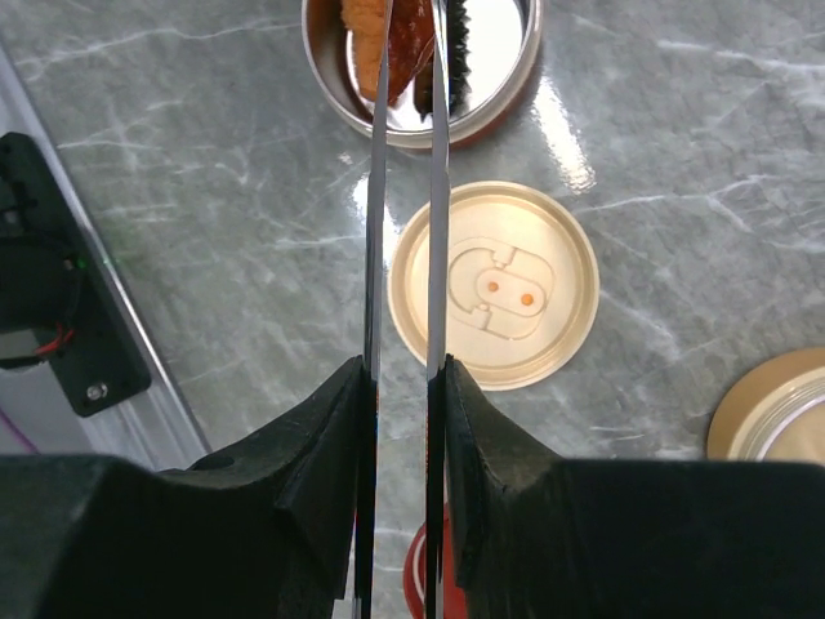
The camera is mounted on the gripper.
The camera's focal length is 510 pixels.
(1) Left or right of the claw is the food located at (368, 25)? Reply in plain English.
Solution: That's left.
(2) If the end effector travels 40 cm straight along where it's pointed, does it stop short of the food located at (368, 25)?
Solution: Nope
